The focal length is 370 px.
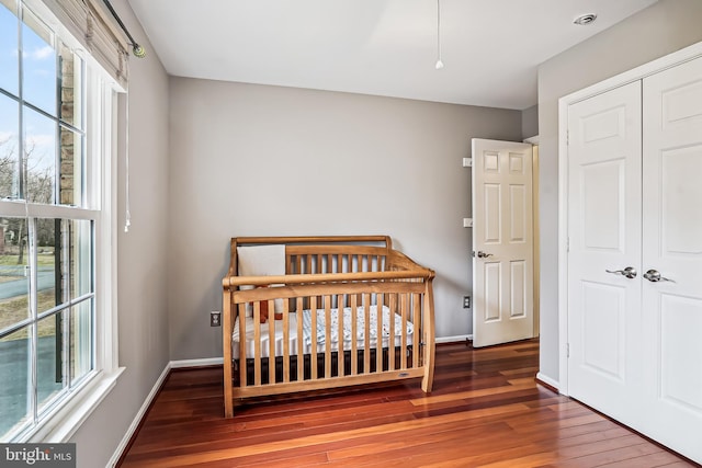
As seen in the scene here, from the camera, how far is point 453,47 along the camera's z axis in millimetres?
2447

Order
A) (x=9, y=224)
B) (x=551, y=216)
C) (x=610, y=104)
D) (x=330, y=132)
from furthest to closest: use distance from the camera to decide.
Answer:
1. (x=330, y=132)
2. (x=551, y=216)
3. (x=610, y=104)
4. (x=9, y=224)

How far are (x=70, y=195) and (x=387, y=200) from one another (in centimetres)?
243

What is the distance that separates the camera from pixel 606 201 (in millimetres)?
2215

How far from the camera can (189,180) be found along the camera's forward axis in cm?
297

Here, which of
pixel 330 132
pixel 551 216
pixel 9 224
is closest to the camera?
pixel 9 224

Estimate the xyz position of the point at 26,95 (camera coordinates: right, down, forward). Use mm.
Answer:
(-1040, -443, 1186)

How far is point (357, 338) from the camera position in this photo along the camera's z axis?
246 centimetres

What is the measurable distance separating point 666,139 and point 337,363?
2303 mm

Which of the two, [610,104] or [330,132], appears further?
[330,132]

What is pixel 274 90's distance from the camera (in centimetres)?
312

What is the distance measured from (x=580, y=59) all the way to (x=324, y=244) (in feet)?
7.46

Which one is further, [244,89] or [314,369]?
[244,89]

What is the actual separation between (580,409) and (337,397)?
1.54 meters

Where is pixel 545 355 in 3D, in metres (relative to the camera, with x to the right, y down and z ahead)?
(1.42, 0.89, 2.69)

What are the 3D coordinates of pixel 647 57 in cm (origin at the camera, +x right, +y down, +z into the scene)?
(160, -95, 199)

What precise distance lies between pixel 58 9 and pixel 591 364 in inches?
123

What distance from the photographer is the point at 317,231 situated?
127 inches

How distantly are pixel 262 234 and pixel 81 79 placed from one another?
1.72 metres

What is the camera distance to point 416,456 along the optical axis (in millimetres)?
1836

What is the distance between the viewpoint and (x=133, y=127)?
6.66ft

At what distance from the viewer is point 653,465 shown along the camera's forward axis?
1770mm

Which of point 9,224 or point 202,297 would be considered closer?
point 9,224
